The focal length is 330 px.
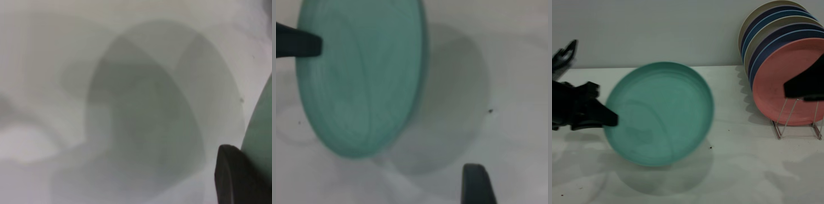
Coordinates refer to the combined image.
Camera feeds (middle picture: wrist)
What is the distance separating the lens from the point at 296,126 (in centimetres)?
48.4

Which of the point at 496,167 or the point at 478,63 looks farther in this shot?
the point at 478,63

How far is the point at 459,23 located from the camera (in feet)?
1.32

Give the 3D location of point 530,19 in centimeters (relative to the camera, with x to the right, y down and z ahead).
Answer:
(12.5, -8.7, 35.8)

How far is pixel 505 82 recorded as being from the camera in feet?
1.13

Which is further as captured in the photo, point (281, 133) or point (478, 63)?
point (281, 133)

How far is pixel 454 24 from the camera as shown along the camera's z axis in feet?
1.33

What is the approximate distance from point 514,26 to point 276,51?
0.832 ft

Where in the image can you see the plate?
(363, 64)

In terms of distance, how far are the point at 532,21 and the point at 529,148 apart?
5.41 inches

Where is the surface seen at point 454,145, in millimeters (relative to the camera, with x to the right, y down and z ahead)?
(44, 46, 347)

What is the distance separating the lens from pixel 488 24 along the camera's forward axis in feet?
1.25

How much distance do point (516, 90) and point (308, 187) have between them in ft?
0.93

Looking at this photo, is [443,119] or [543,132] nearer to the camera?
[543,132]

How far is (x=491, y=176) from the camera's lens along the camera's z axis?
0.32 m

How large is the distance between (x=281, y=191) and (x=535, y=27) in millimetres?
377

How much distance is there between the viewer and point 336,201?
1.309ft

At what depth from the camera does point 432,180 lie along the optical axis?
0.34 m
